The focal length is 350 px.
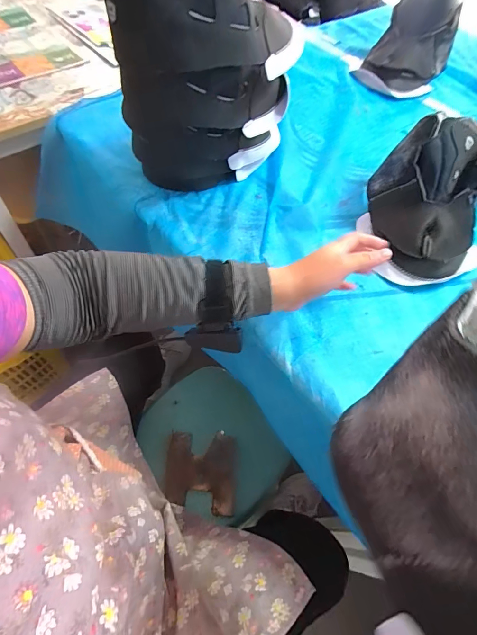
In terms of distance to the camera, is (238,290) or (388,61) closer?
(238,290)

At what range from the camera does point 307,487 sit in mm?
1056

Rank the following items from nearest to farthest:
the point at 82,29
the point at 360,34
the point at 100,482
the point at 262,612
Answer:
the point at 100,482
the point at 262,612
the point at 82,29
the point at 360,34

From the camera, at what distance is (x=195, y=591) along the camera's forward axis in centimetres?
46.3

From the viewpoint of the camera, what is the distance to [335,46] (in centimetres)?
103.5

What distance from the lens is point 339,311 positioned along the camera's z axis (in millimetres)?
523

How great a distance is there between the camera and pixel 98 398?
603 mm

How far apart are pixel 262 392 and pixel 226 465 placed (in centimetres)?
22.7

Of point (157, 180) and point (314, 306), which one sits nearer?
point (314, 306)

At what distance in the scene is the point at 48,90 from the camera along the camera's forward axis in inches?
28.31

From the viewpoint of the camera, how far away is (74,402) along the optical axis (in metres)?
0.59

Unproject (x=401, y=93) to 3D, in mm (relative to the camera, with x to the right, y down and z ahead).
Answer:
(403, -561, 895)

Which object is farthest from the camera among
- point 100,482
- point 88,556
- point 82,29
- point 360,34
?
point 360,34

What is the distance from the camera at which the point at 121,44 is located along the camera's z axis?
397mm

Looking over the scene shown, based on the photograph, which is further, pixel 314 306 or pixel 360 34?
pixel 360 34

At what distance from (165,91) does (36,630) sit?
1.765 ft

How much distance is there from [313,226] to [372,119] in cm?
38.6

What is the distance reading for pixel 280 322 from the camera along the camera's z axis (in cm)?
49.2

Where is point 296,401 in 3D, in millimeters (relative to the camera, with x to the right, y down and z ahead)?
(76, 114, 487)

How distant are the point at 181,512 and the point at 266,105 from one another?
27.68 inches

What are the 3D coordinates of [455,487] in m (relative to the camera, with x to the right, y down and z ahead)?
(0.108, 0.085, 0.187)

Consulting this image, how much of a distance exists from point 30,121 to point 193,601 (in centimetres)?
86.7

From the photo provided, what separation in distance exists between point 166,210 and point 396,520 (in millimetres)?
528
